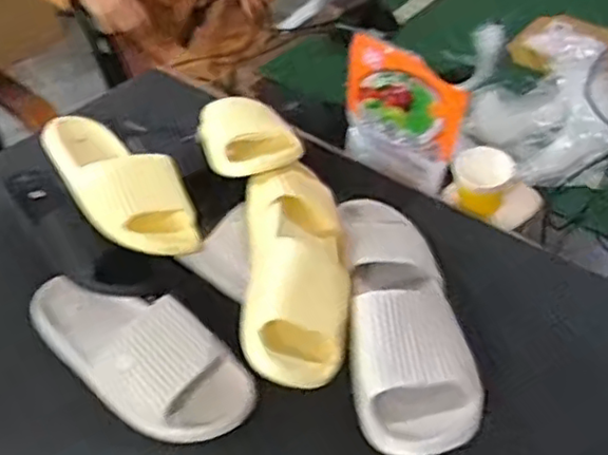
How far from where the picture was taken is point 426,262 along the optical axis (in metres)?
0.79

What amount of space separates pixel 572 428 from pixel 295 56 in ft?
2.50

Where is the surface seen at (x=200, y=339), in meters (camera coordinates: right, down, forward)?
(-0.104, 0.112, 0.689)

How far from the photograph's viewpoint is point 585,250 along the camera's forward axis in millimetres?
1002

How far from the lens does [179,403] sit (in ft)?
2.15

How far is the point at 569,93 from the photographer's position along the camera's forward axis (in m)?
1.23

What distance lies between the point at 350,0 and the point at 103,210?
1026 mm

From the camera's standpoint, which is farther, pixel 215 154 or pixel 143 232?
pixel 215 154

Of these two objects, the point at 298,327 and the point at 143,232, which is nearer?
the point at 298,327

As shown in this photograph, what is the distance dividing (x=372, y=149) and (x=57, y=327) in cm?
50.7

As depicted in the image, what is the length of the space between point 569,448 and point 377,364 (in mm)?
342

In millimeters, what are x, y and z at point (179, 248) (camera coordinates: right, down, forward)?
(-135, 23, 746)

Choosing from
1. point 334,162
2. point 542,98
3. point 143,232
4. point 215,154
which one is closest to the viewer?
point 143,232

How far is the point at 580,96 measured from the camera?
1.20m

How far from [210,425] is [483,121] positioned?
2.302ft

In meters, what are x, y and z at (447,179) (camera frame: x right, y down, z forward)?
(0.195, -0.065, 0.931)

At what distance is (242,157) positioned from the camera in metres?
0.79

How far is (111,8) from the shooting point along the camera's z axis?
1264 millimetres

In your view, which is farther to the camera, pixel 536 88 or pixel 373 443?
pixel 536 88

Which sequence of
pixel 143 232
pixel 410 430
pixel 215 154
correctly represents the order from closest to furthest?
pixel 410 430, pixel 143 232, pixel 215 154

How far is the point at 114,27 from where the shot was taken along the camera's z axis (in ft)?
4.20

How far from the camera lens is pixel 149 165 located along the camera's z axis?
30.60 inches

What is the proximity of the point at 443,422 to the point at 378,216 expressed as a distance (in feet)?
0.99
